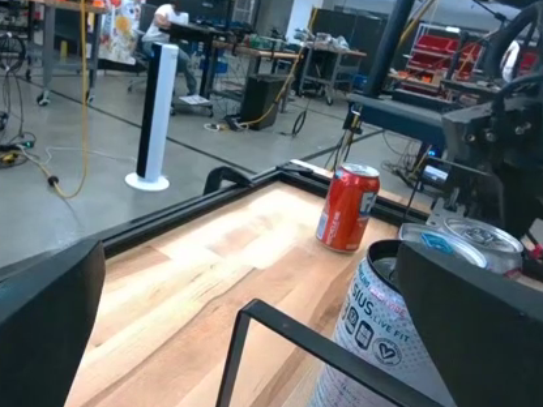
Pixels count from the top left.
How wide is the can at pixel [354, 187], so I know how far to open the claw, in mm?
63 mm

The length of the can at pixel [354, 187] is what, in mm?
130 mm

What's the depth of the can at pixel [354, 187] in this frame, in mm?
584 mm

